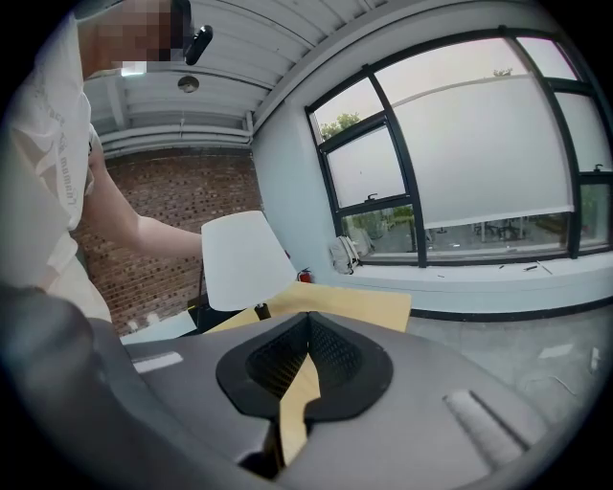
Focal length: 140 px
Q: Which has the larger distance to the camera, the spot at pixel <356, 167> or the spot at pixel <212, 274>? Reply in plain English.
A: Depth comparison of the spot at pixel <356, 167> and the spot at pixel <212, 274>: the farther is the spot at pixel <356, 167>.
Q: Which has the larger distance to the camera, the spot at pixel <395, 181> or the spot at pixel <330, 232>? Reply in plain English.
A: Depth comparison of the spot at pixel <395, 181> and the spot at pixel <330, 232>: the farther is the spot at pixel <330, 232>.
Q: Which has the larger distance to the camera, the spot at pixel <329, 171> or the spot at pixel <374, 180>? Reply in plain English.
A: Depth comparison of the spot at pixel <329, 171> and the spot at pixel <374, 180>: the farther is the spot at pixel <329, 171>.
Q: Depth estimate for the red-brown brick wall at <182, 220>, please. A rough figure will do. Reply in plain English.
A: The camera depth at the red-brown brick wall at <182, 220> is 1.5 metres.
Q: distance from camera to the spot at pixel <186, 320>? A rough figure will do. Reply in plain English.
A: The distance between the lens and the spot at pixel <186, 320> is 1.4 metres.
